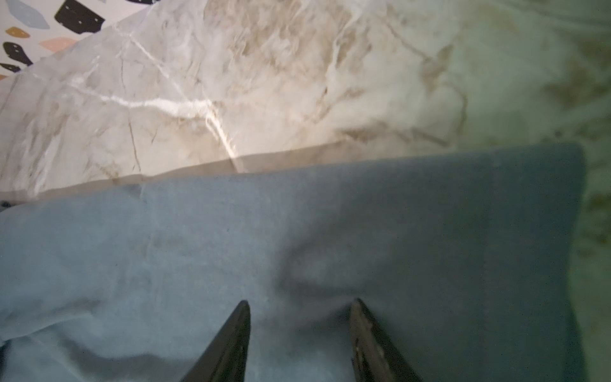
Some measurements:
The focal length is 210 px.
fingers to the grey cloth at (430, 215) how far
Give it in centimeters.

6.9 centimeters

